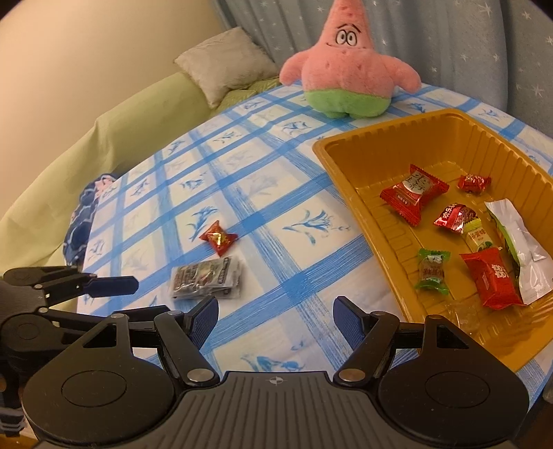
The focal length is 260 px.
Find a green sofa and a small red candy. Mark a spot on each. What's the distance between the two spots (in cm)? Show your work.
Green sofa: at (114, 138), depth ≈ 113.9 cm
Small red candy: at (219, 237), depth ≈ 30.3 cm
Offset across the image ≈ 98.2 cm
Depth offset = 113.9 - 30.3 = 83.6 cm
Straight-line distance = sqrt(offset across the image^2 + depth offset^2) = sqrt(98.2^2 + 83.6^2) = 129.0 cm
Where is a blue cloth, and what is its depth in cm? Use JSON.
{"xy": [83, 214], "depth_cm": 98.4}
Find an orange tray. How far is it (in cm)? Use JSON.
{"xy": [349, 166], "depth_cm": 28.1}
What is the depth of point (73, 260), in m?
0.919
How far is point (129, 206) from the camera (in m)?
0.480
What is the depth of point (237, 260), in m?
0.279
